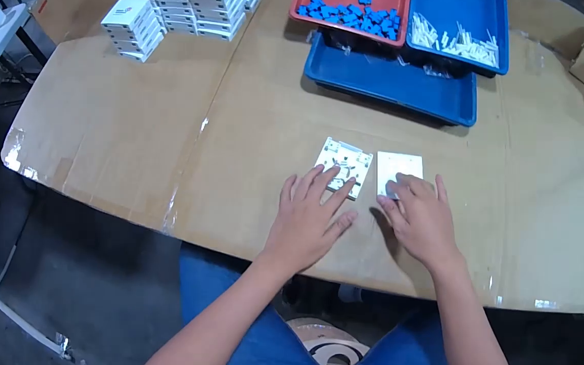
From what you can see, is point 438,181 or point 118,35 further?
point 118,35

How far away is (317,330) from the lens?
2.805 ft

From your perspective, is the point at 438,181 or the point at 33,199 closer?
the point at 438,181

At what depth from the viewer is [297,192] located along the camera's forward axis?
1.663 feet

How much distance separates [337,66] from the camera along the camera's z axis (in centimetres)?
60.9

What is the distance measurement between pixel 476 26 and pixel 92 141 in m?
0.876

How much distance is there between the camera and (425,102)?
1.819ft

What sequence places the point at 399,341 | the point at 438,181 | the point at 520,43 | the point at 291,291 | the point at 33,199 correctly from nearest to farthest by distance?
1. the point at 438,181
2. the point at 399,341
3. the point at 520,43
4. the point at 291,291
5. the point at 33,199

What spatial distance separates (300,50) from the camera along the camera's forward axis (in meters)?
0.634

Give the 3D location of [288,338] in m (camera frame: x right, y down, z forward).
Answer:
(-0.007, 0.285, 0.525)

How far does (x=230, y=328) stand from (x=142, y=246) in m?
0.927

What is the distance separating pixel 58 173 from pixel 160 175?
0.835ft

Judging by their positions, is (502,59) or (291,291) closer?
(502,59)

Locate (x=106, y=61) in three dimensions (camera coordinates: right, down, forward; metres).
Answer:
(-0.451, -0.290, 0.627)

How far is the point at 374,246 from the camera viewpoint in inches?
19.89

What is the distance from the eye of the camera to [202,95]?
0.603 meters

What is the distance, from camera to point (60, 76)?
59.8cm

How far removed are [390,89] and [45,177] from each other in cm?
75.0

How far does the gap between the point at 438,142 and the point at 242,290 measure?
44.4cm

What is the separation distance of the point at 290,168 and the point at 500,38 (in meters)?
0.564

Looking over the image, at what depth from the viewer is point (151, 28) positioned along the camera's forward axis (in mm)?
603

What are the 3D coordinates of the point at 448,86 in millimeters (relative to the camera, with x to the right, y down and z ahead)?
(329, -203, 587)

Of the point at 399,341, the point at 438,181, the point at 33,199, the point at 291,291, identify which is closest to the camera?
the point at 438,181
